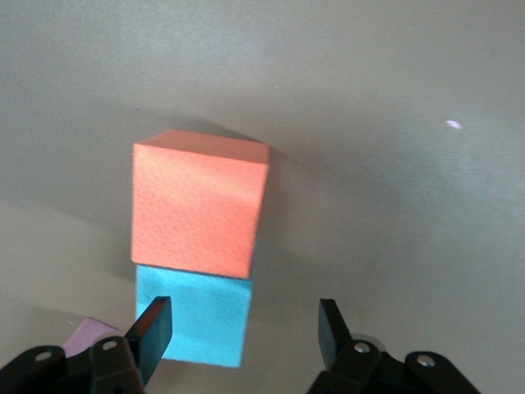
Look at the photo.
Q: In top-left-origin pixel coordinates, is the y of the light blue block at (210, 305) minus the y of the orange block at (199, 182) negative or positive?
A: Positive.
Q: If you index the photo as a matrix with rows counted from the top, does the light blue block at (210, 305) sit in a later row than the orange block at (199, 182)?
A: Yes.
